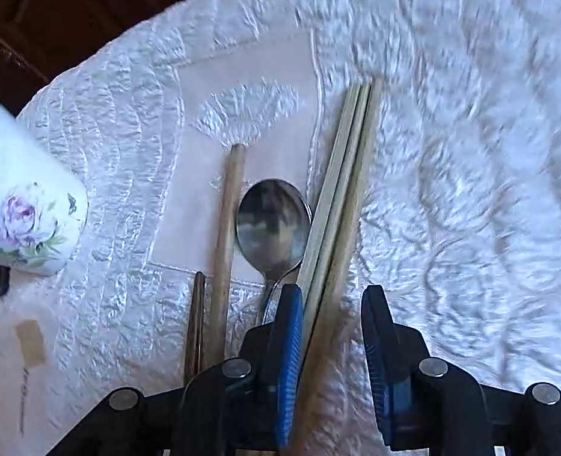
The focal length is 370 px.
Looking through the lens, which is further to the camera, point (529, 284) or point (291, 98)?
point (291, 98)

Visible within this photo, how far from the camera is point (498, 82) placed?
135mm

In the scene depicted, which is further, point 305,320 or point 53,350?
point 53,350

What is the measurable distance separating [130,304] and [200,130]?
0.114m

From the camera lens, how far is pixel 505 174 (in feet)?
0.417

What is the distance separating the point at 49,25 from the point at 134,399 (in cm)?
93.1

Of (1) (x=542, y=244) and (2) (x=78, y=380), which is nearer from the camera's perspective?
(1) (x=542, y=244)

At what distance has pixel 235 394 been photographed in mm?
77

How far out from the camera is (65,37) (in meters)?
0.696

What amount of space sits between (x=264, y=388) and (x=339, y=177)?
0.106 meters

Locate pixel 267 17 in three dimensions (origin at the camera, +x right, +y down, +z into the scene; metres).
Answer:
(-0.010, -0.118, 0.185)

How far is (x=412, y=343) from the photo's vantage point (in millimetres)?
88

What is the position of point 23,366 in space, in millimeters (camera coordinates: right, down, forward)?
(-224, 121, 248)

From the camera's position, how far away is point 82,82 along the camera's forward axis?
10.94 inches

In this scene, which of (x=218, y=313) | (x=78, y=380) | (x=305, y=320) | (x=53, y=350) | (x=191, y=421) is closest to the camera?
(x=191, y=421)

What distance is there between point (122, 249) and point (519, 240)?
0.718 feet

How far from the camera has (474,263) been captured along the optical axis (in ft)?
0.405

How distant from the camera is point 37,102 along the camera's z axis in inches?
13.10

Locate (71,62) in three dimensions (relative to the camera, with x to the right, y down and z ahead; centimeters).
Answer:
(-55.5, -40.8, 77.9)

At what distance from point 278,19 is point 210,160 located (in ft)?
0.294

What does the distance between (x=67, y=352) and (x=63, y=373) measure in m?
0.016

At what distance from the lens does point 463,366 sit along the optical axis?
0.112 metres

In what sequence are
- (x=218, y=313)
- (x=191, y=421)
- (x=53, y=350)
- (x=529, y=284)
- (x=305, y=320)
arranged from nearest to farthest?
(x=191, y=421) → (x=529, y=284) → (x=305, y=320) → (x=218, y=313) → (x=53, y=350)
